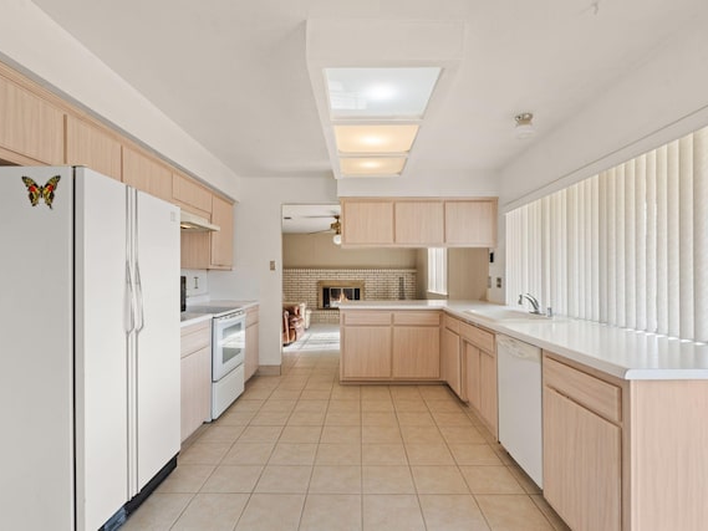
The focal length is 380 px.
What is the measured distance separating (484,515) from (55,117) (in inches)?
113

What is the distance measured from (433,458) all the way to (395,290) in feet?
23.2

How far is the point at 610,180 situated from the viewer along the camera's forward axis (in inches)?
92.0

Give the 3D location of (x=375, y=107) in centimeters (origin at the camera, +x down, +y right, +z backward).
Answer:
(-92, 12, -222)

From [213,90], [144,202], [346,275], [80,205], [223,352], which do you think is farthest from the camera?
[346,275]

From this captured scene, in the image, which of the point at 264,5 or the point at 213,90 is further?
the point at 213,90

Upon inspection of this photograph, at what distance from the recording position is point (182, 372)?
2.63 metres

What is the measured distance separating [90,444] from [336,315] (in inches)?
317

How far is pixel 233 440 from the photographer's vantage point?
2.77 metres

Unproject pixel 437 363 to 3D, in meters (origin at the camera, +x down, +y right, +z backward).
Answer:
(1.03, 0.87, -3.95)

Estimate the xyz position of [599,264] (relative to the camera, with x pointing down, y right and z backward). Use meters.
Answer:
(-0.01, 1.60, -2.46)

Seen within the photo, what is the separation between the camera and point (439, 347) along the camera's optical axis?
156 inches

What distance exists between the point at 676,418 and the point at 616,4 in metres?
1.63

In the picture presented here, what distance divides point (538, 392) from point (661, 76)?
1.68 meters

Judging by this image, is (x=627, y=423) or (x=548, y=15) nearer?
(x=627, y=423)

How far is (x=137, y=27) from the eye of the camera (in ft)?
5.79

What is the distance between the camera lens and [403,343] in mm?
3986

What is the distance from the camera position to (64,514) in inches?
59.8

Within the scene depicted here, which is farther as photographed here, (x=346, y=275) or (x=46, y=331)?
(x=346, y=275)

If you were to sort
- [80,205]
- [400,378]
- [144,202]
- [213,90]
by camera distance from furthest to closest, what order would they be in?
[400,378] > [213,90] > [144,202] > [80,205]

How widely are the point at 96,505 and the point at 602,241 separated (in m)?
3.02

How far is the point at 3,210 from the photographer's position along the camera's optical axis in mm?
1524

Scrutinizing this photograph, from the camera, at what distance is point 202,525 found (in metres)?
1.84
